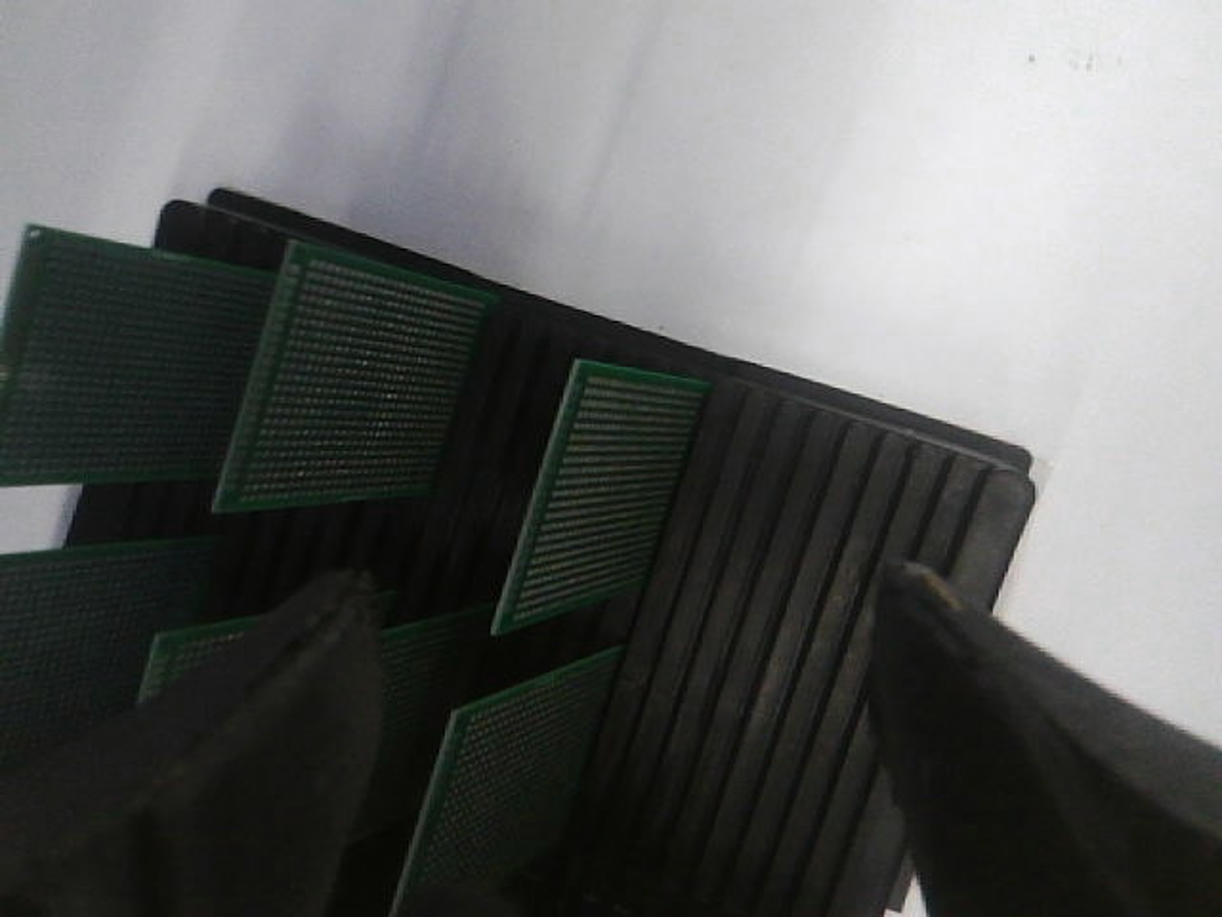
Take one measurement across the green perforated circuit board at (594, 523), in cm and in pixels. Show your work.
Physical span ≈ 5.9 cm
Edge pixels: (567, 610), (643, 371)
Span in the image = √((643 − 567)² + (610 − 371)²) = 251 px
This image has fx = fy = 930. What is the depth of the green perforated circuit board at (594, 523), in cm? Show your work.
Distance from the camera = focal length × physical span / span in the image = 930 × 5.9 / 251 = 21.9 cm
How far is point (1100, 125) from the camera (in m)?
0.281
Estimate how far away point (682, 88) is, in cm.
29.5
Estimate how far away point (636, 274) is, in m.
0.294
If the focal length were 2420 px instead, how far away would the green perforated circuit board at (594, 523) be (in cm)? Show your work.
Distance from the camera = focal length × physical span / span in the image = 2420 × 5.9 / 251 = 56.9 cm
